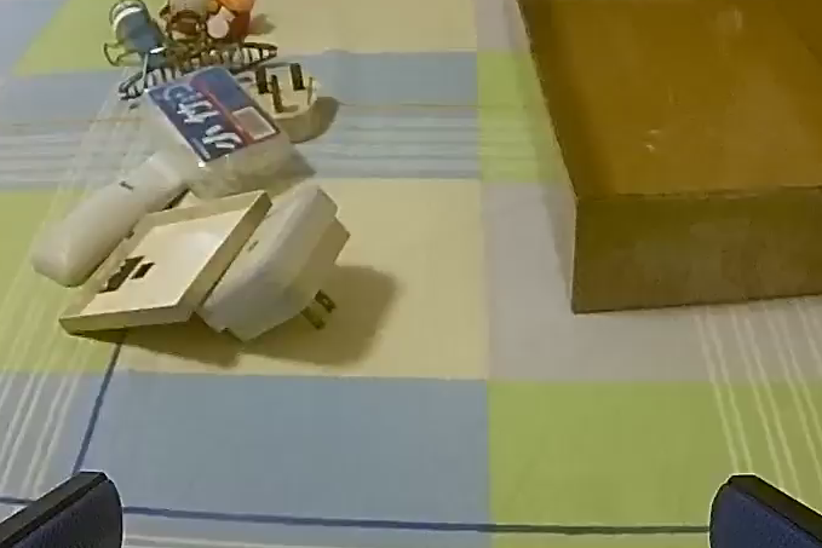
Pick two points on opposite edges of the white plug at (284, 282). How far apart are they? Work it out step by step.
Physical size: about 7.1 cm
Edge pixels: (244, 341), (336, 208)
Size in the image = sqrt((336 - 244)^2 + (341 - 208)^2) = 162 px
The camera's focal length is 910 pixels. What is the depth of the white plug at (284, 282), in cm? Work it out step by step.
Distance = focal length * physical size / size in the image = 910 * 7.1 / 162 = 39.9 cm
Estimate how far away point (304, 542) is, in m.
0.33
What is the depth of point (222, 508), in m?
0.34
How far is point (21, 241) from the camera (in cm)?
48.3
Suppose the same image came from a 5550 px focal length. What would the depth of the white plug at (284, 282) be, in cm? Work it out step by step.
Distance = focal length * physical size / size in the image = 5550 * 7.1 / 162 = 243.2 cm
